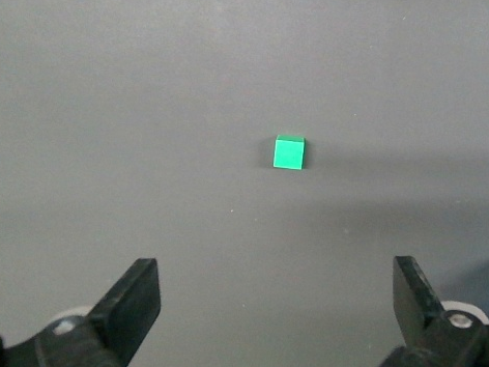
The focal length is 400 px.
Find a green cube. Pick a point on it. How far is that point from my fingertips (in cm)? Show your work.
Where the fingertips would meet: at (277, 283), depth ~ 16.4 cm
Green cube: at (289, 148), depth ~ 50.0 cm
Ahead = object depth - fingertip depth = 50.0 - 16.4 = 33.6 cm
Right of the fingertips ~ -0.6 cm
Down from the fingertips ~ -4.1 cm
Straight-line distance = sqrt(ahead**2 + right**2 + down**2) = sqrt(33.6**2 + (-0.6)**2 + (-4.1)**2) = 33.9 cm
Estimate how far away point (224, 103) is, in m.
0.526
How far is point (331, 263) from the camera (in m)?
0.558
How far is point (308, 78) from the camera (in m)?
0.520
